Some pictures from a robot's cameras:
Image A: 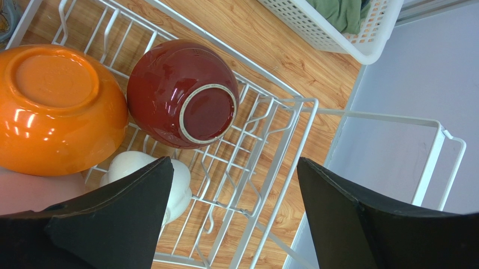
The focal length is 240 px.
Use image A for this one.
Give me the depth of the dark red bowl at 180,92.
Its depth is about 0.208 metres.
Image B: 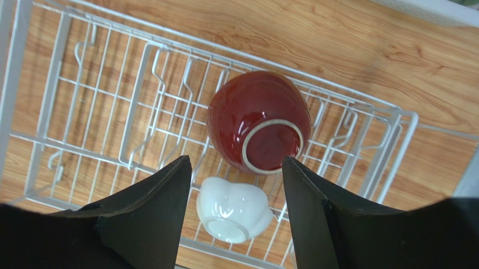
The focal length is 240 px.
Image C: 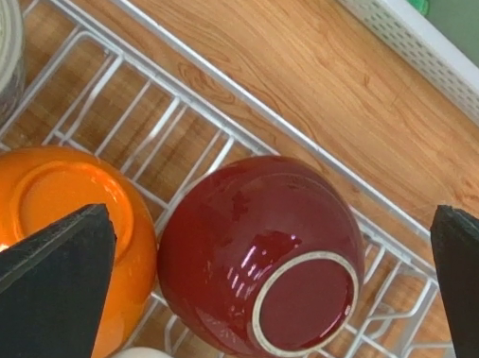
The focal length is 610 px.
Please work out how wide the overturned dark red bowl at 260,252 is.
About 0.107 metres across.
